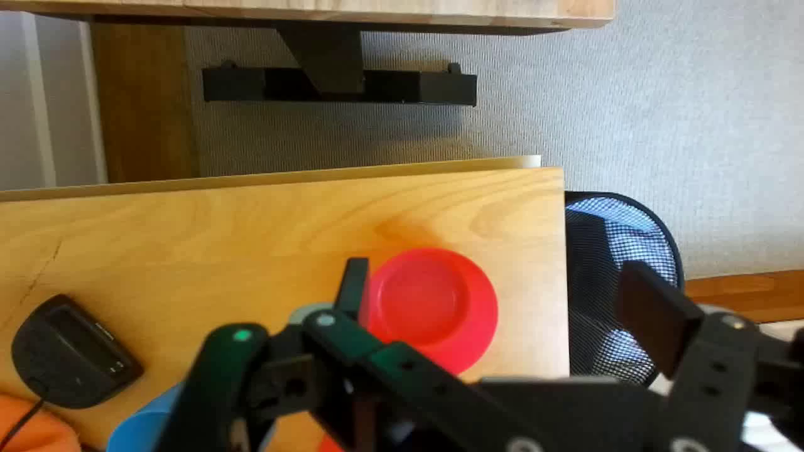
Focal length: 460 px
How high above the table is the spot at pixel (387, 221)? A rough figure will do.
about 0 inches
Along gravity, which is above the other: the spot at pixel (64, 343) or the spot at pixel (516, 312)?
the spot at pixel (64, 343)
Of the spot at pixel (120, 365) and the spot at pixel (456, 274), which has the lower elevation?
the spot at pixel (120, 365)
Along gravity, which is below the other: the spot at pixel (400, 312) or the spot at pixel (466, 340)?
the spot at pixel (400, 312)
